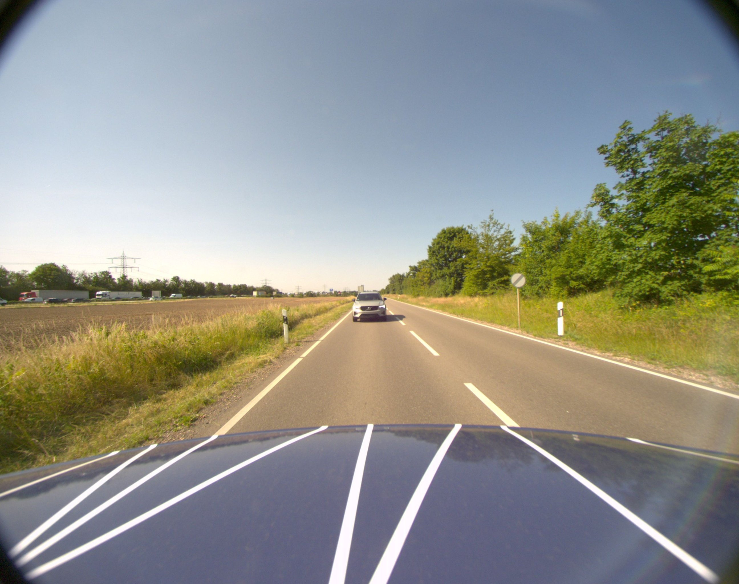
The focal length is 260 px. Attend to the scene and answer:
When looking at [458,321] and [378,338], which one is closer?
[378,338]

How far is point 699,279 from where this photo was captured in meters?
7.78

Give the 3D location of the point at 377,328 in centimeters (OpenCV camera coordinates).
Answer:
(32, 157, 1214)

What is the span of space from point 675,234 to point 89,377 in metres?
14.4

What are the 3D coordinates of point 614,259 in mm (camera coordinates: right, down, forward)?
(8657, -1239, 9234)

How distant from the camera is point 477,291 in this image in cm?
2326

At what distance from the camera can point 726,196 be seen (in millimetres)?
7150

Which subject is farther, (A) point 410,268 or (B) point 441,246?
(A) point 410,268

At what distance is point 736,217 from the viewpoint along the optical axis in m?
6.87

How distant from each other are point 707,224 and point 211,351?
14.5 metres

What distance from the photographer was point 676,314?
7.80 meters

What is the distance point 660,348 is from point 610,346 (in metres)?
0.92

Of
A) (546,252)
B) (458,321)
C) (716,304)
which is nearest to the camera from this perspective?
(716,304)

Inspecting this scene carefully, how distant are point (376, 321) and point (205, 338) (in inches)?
359

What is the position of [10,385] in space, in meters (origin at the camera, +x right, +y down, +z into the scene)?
(-4.69, 1.19, 3.38)

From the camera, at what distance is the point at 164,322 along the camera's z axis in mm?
18106

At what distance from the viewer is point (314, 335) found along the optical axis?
10.5 metres

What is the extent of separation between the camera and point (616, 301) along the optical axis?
944 cm

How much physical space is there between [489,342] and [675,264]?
20.0 feet

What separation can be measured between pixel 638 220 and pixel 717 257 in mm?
2455

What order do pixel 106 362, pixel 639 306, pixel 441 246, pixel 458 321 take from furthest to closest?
pixel 441 246 → pixel 458 321 → pixel 639 306 → pixel 106 362

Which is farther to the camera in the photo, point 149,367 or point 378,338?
point 378,338

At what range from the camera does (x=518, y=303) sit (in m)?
15.6
